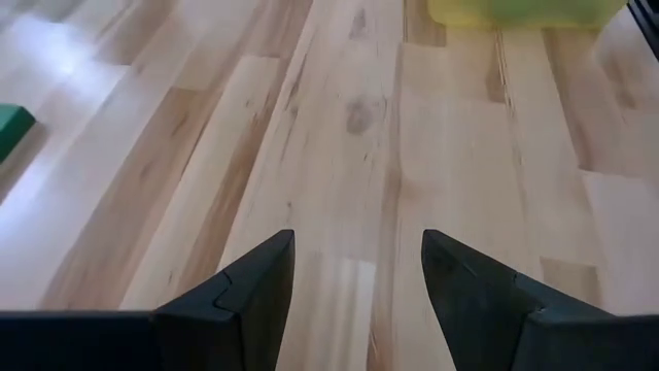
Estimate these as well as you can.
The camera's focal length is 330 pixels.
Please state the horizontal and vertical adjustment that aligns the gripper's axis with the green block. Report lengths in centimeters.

left: 22.9, up: 2.2

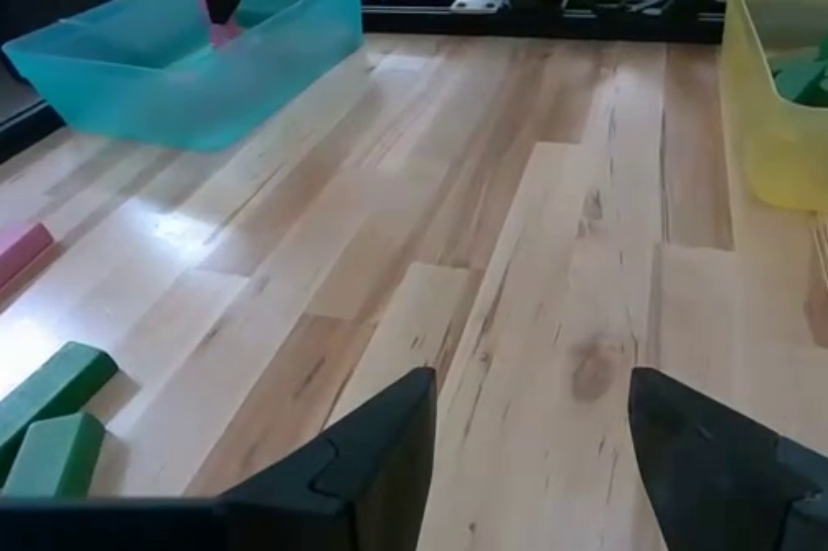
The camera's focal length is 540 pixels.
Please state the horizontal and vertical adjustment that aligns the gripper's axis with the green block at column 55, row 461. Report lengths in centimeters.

left: 18.4, down: 7.7

